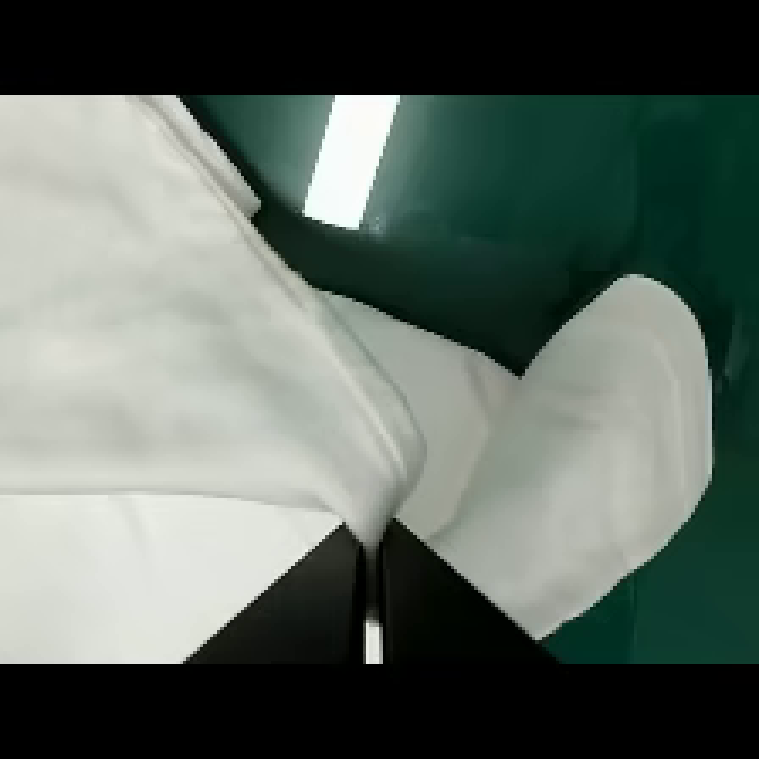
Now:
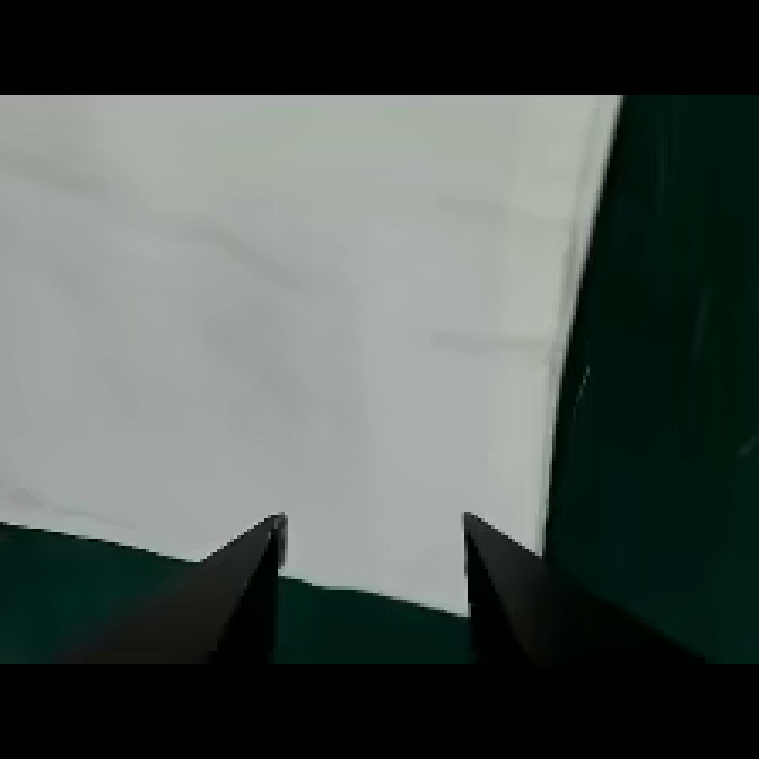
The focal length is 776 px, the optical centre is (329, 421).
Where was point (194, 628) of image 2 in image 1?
on the gripper
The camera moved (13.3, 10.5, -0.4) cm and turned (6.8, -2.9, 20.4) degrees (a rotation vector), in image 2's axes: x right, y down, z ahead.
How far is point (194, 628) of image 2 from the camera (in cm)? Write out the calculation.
In image 1: it moves with the camera, so can't triangulate
Depth ~ 11.3 cm
